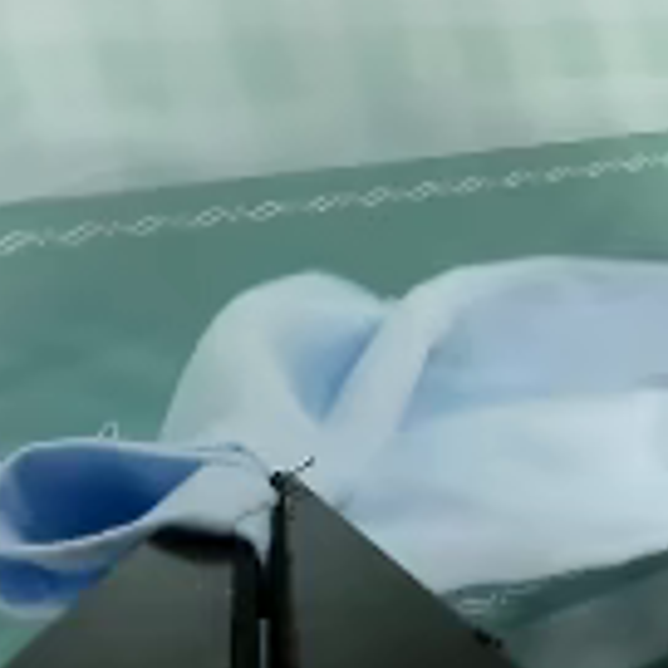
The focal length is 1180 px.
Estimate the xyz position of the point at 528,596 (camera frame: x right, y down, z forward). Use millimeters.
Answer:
(107, 145, 656)

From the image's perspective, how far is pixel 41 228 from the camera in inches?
21.62

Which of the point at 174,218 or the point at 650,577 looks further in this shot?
the point at 650,577

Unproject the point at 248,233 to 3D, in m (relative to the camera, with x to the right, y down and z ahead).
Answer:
(-0.044, -0.052, 0.608)

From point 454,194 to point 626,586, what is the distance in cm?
24.9

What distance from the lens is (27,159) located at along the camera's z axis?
21.78 inches

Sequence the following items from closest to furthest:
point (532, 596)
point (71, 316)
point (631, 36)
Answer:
point (71, 316), point (532, 596), point (631, 36)

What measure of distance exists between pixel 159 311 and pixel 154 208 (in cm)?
5.3

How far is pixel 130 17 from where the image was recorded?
0.600 m

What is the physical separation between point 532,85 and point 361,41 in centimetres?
12.6

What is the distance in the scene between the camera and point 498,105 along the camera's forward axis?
720mm

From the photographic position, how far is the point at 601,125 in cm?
76.3

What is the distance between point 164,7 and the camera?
24.10 inches

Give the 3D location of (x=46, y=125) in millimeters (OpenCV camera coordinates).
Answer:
(-138, -101, 563)

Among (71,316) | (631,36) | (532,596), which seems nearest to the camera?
(71,316)

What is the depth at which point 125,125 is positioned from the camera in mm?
585

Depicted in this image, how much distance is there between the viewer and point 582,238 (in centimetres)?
73.3

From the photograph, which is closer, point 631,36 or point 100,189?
point 100,189

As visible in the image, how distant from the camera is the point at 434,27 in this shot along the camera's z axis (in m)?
0.706

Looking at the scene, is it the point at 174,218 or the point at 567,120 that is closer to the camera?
the point at 174,218

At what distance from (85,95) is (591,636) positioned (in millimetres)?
405

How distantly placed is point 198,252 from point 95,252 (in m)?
0.055

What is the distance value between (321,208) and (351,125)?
56mm
